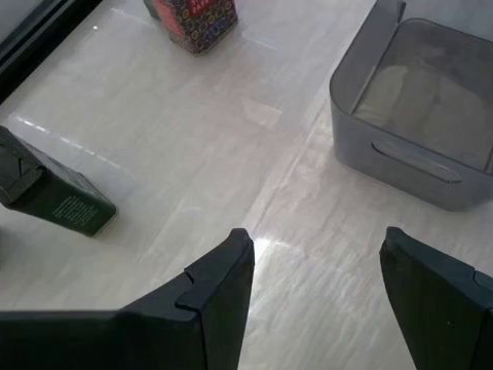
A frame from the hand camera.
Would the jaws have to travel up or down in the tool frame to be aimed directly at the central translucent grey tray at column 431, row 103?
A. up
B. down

A

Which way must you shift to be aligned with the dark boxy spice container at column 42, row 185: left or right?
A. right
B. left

B

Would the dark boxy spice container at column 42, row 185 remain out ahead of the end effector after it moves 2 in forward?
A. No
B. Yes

B

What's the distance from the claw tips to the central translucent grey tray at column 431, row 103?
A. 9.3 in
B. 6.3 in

A

